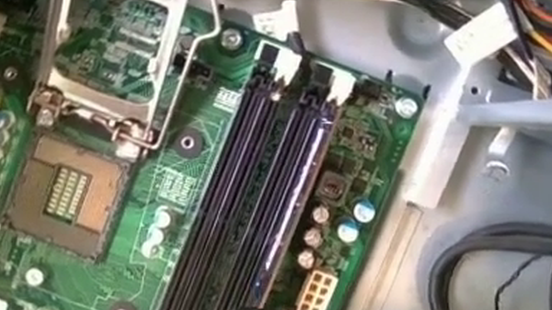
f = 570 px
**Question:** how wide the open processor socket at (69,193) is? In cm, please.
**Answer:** 4.1

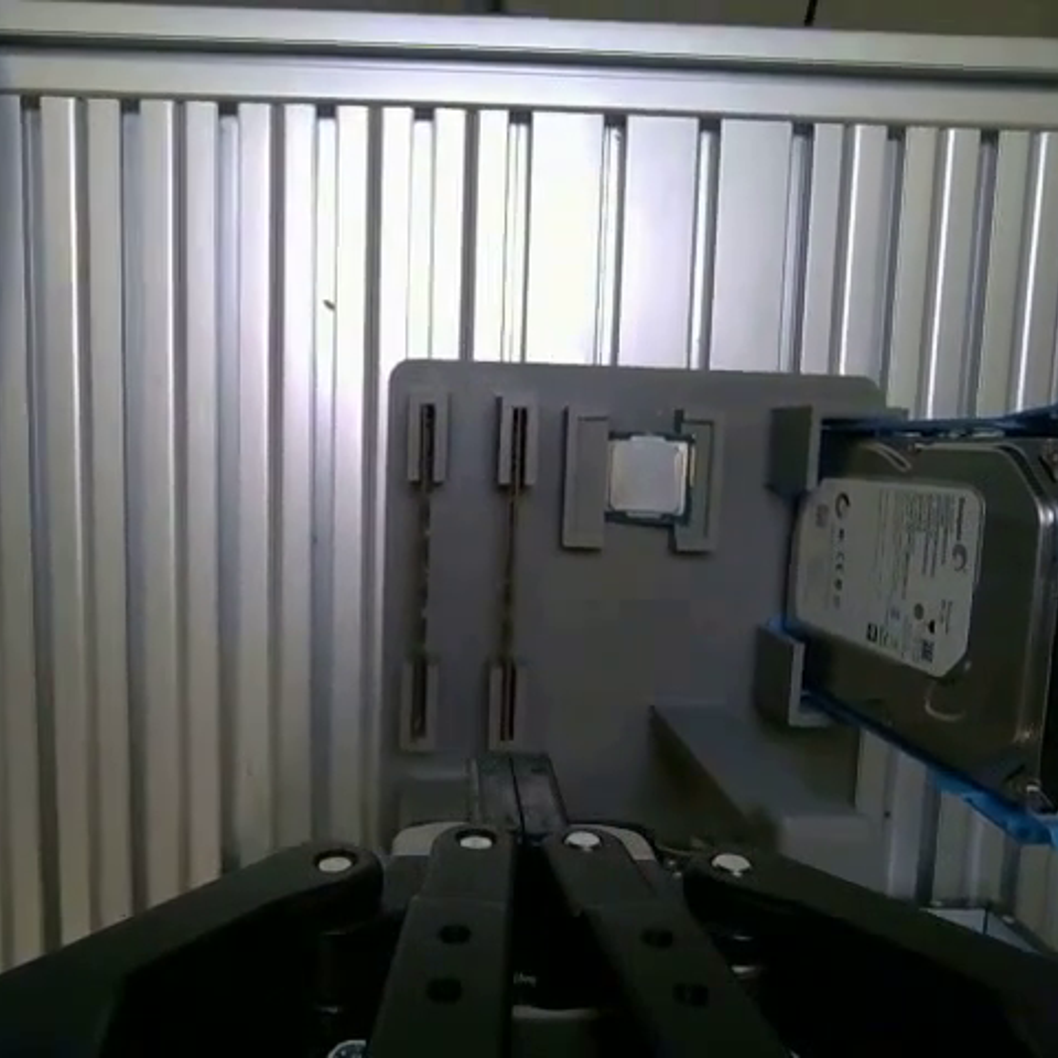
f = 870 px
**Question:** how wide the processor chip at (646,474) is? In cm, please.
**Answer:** 3.1

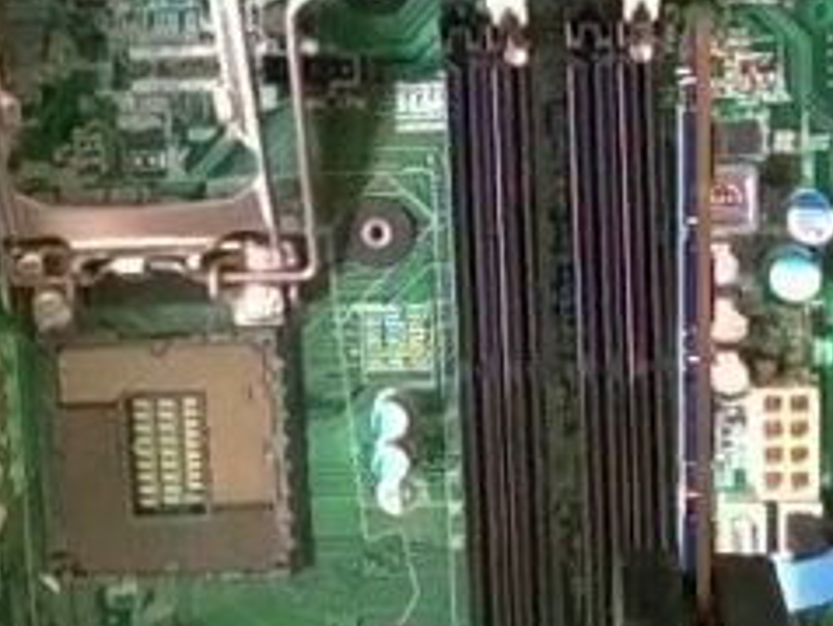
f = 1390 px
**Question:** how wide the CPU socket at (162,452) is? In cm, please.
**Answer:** 4.0

